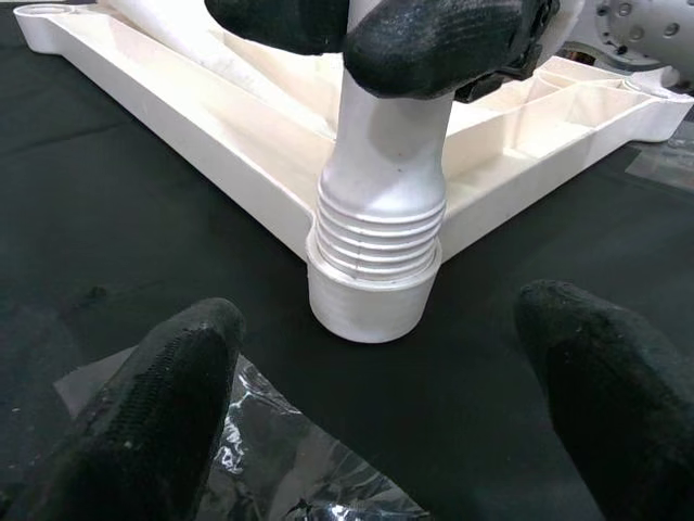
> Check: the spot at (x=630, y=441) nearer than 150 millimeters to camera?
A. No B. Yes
B.
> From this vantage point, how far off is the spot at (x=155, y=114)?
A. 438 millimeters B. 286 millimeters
B.
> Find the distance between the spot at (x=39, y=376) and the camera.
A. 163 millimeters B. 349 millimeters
A.
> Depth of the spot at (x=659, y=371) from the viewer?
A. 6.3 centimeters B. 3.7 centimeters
A.
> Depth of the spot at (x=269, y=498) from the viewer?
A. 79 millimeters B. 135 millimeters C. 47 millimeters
B.
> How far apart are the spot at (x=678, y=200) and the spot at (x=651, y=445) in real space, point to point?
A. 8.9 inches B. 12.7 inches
B.
